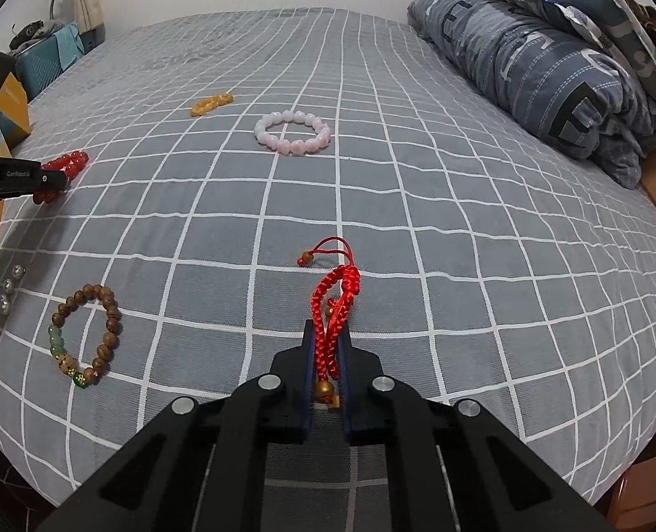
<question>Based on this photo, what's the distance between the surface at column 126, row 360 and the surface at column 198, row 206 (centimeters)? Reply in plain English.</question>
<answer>I'd say 10.9 cm.</answer>
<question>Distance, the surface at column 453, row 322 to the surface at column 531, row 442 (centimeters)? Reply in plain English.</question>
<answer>~8.9 cm</answer>
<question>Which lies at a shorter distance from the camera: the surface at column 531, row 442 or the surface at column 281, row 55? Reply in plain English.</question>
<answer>Should be the surface at column 531, row 442.</answer>
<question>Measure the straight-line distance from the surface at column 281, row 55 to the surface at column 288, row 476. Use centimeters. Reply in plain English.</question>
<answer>About 65.2 cm.</answer>
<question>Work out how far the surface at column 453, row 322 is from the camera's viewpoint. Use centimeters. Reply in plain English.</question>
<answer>I'd say 14.1 cm.</answer>
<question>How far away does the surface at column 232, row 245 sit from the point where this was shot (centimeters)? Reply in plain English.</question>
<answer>I'd say 15.5 cm.</answer>
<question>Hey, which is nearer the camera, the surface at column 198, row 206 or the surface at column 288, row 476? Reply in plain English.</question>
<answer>It looks like the surface at column 288, row 476 is nearer.</answer>
